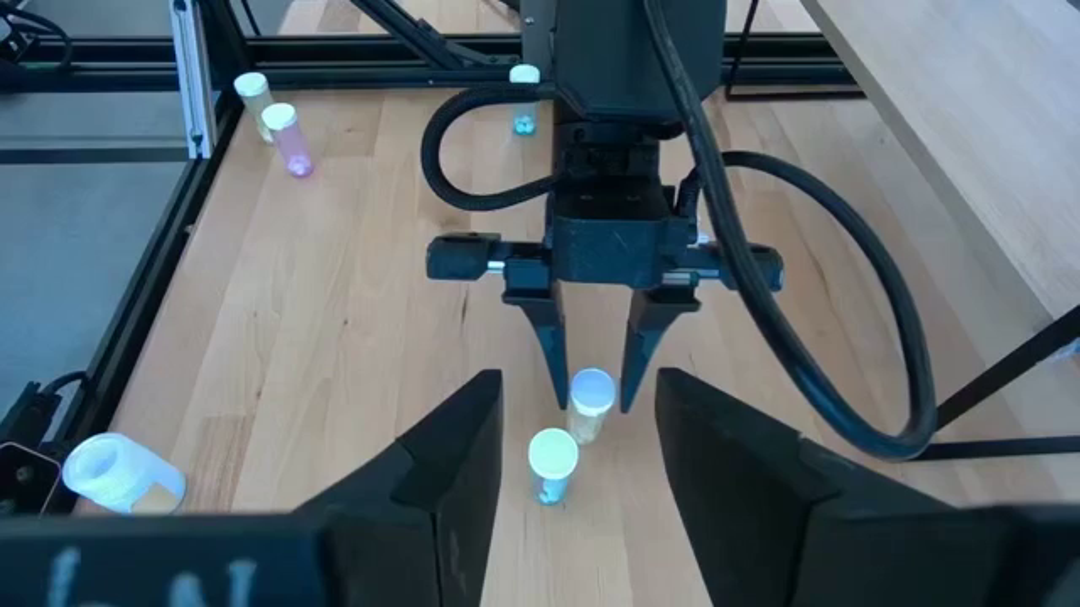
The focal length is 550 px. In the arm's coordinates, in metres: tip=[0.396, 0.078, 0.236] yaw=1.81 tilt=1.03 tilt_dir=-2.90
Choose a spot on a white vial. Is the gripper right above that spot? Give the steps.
White vial: pixel (118, 472)
Spot straight below the gripper: (563, 602)
Gap right in the picture ≈ -0.237 m
Gap up in the picture ≈ 0.050 m
Picture right, in the arm's axes = (cos(yaw), sin(yaw)) = (cos(1.81), sin(1.81)) = (-0.237, 0.972)
Picture up, in the arm's axes = (-sin(yaw), cos(yaw)) = (-0.972, -0.237)
Move = gap right × picture right + gap up × picture up = -0.237 × (-0.237, 0.972) + 0.050 × (-0.972, -0.237) = (0.008, -0.242) m
Target = tip + move = (0.396, 0.078) + (0.008, -0.242) = (0.404, -0.164) m
Length of the move = √(0.008² + (-0.242)²) = 0.242 m
Lined up (within 0.02 m)? 0.242 ≥ 0.02, so no
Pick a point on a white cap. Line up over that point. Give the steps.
White cap: pixel (552, 445)
Spot straight below the gripper: (563, 602)
Gap right in the picture ≈ -0.005 m
Gap up in the picture ≈ 0.066 m
Picture right, in the arm's axes = (cos(yaw), sin(yaw)) = (cos(1.81), sin(1.81)) = (-0.237, 0.972)
Picture up, in the arm's axes = (-sin(yaw), cos(yaw)) = (-0.972, -0.237)
Move = gap right × picture right + gap up × picture up = -0.005 × (-0.237, 0.972) + 0.066 × (-0.972, -0.237) = (-0.063, -0.021) m
Target = tip + move = (0.396, 0.078) + (-0.063, -0.021) = (0.333, 0.057) m
Length of the move = √((-0.063)² + (-0.021)²) = 0.066 m
Lined up already (within 0.02 m)? 0.066 ≥ 0.02, so no
